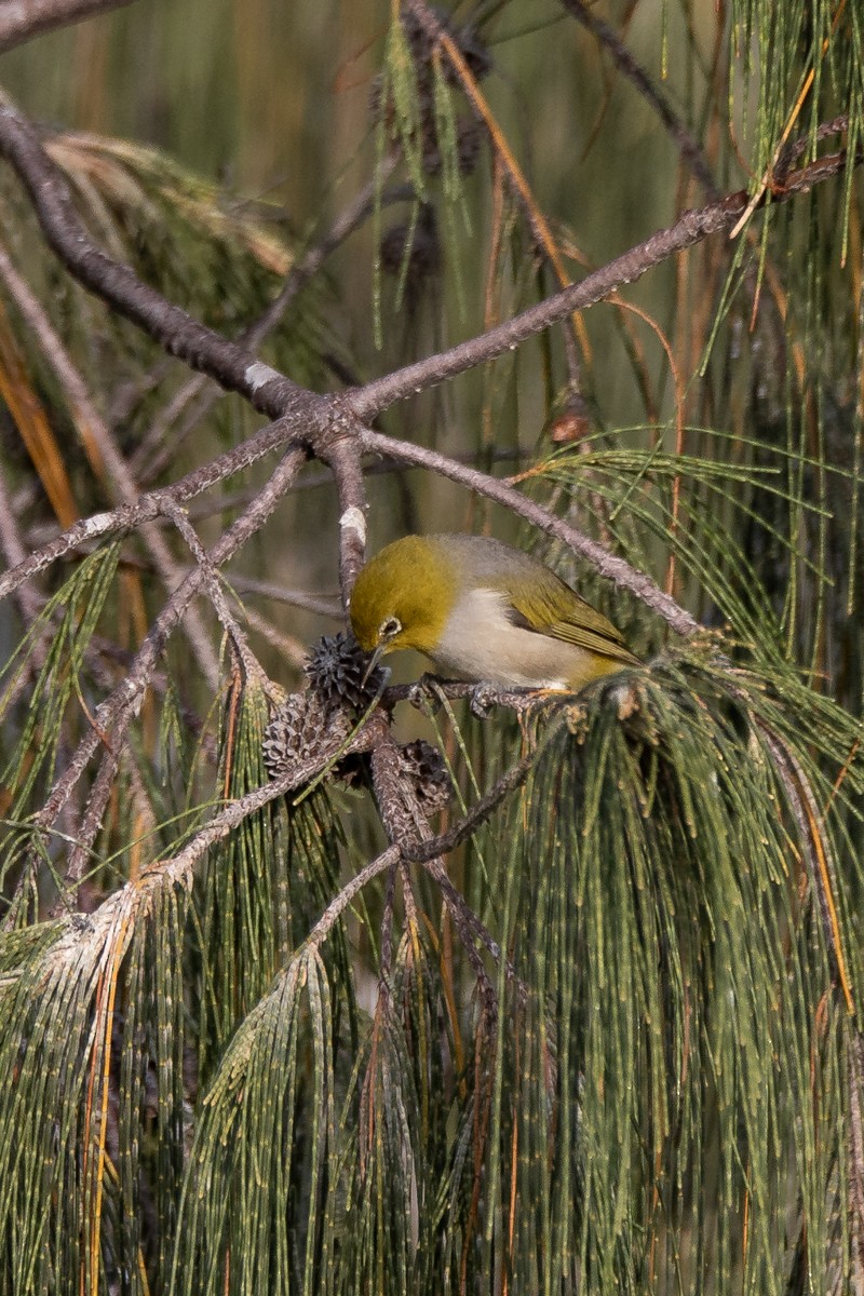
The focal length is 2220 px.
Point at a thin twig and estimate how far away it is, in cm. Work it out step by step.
Location: (156, 642)
Edge pixels: (37, 825), (296, 449)
Size in the image = sqrt((296 - 37)^2 + (825 - 449)^2) = 457 px
True size ≈ 11.8 cm
Depth = focal length * true size / size in the image = 2220 * 11.8 / 457 = 57.3 cm
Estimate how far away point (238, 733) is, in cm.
58.2
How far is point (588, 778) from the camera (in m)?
0.483
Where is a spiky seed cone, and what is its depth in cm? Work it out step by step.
Location: (302, 732)
Edge pixels: (265, 759), (336, 709)
Size in the image = sqrt((336 - 265)^2 + (759 - 709)^2) = 87 px
True size ≈ 2.3 cm
Depth = focal length * true size / size in the image = 2220 * 2.3 / 87 = 58.7 cm
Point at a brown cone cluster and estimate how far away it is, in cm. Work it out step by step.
Location: (339, 717)
Edge pixels: (291, 693), (449, 797)
Size in the image = sqrt((449 - 291)^2 + (797 - 693)^2) = 189 px
True size ≈ 5.1 cm
Depth = focal length * true size / size in the image = 2220 * 5.1 / 189 = 59.9 cm
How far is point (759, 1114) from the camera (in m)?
0.483
